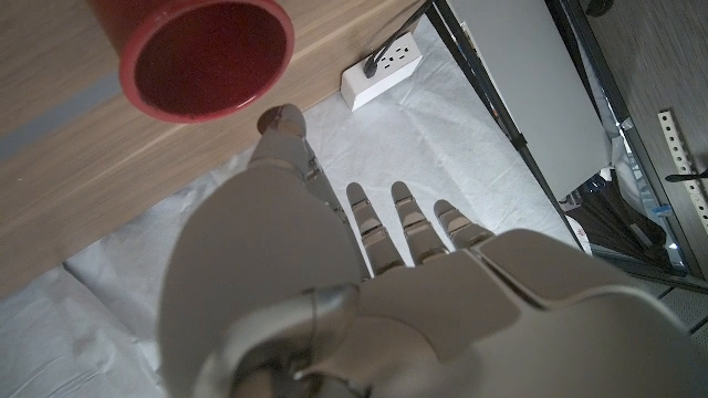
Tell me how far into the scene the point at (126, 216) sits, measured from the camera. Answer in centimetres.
42.3
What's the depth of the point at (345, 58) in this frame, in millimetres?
379
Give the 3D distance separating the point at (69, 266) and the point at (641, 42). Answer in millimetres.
2084
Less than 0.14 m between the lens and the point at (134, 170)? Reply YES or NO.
NO
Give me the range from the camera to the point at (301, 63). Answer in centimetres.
32.4
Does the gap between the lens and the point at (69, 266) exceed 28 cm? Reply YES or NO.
YES
